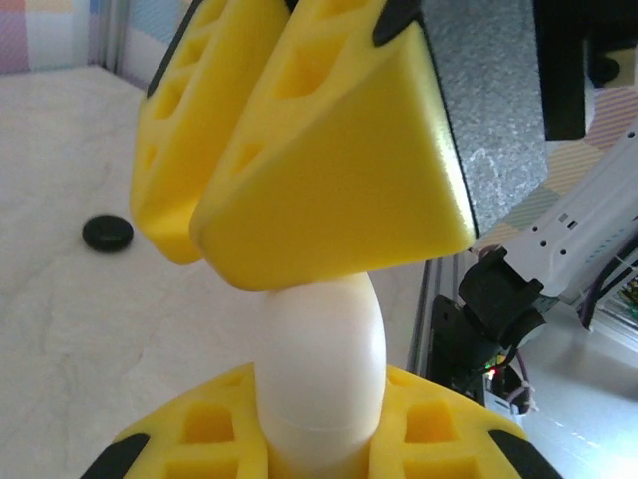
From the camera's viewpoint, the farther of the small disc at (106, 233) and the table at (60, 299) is the small disc.
